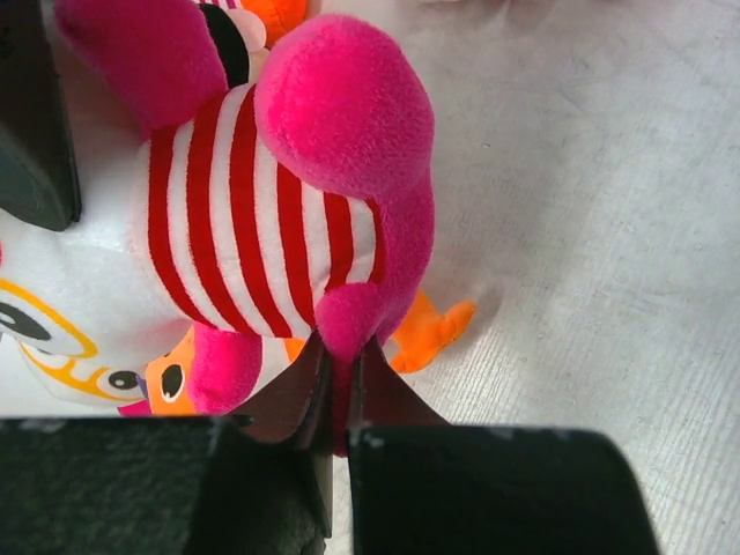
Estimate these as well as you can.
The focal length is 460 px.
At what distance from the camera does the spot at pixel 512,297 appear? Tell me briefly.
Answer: About 28.4 cm.
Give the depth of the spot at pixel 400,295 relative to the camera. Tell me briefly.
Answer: Maybe 13.3 cm.
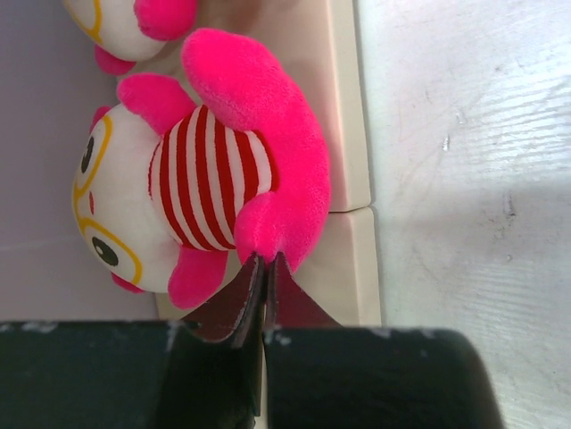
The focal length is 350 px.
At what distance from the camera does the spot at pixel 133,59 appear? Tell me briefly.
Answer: About 23.3 cm.
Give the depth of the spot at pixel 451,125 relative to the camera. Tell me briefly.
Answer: Maybe 17.2 cm.
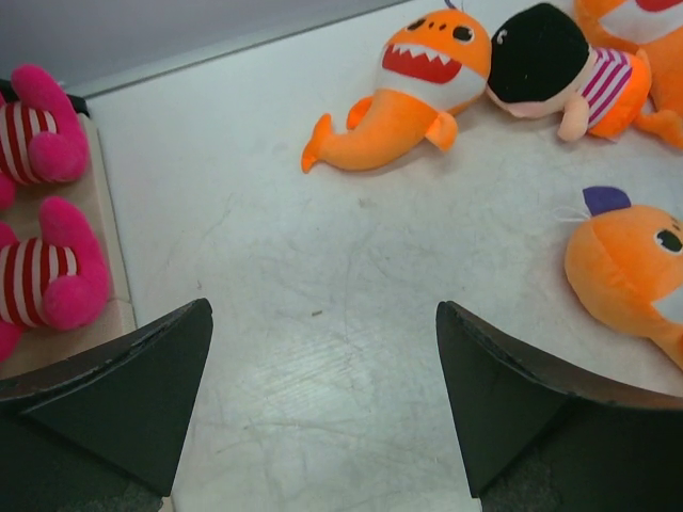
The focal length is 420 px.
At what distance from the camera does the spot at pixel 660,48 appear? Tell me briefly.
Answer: About 44.8 cm.
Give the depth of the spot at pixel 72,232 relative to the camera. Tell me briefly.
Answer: Maybe 35.6 cm.
